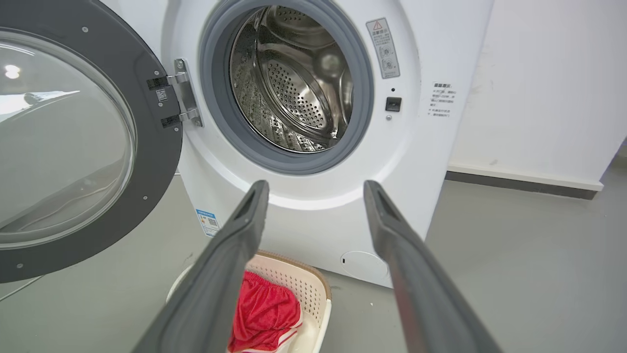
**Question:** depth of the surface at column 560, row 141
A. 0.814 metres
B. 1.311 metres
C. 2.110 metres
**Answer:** A

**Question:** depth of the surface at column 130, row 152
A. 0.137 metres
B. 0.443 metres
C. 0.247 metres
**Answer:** B

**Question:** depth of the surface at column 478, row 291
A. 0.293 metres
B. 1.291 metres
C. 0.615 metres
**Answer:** C

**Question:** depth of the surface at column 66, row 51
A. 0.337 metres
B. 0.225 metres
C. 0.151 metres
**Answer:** A

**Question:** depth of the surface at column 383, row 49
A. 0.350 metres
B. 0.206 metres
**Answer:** A

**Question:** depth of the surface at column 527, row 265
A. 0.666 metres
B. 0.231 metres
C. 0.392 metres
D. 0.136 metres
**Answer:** A

